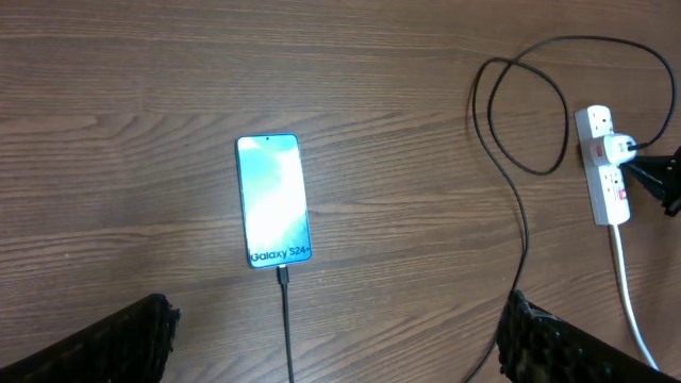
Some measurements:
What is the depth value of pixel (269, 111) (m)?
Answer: 0.431
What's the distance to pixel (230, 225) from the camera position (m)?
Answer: 0.403
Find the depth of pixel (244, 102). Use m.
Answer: 0.422
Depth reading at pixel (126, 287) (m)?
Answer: 0.363
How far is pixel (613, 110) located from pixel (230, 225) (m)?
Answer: 0.715
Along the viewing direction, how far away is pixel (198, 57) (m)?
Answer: 0.410
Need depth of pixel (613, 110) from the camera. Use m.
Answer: 0.647
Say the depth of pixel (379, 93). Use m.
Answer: 0.485
